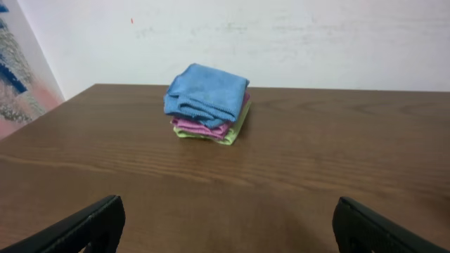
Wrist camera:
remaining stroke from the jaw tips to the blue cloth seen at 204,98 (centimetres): 29
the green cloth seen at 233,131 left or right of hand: right
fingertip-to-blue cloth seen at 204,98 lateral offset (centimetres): 4 left
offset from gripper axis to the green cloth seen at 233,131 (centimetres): 1 right / 11 down
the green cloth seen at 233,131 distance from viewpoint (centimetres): 41
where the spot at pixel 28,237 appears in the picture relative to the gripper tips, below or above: below
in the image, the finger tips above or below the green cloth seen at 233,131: below
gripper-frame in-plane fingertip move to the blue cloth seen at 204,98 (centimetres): 4 left / 5 down
